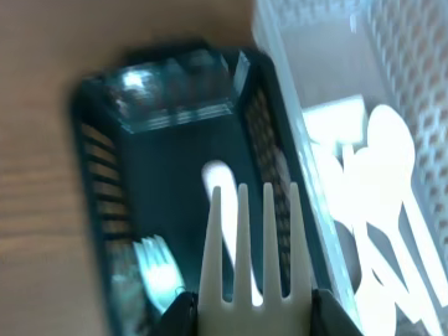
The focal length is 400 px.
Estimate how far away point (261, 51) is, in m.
0.247
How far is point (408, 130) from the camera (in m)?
0.324
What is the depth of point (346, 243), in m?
0.318
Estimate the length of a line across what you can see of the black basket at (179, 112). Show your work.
Physical span ≈ 12.4 cm
Opposite edges: (90, 216), (298, 162)
Apparent span = sqrt((298 - 90)^2 + (216 - 162)^2) = 215 px
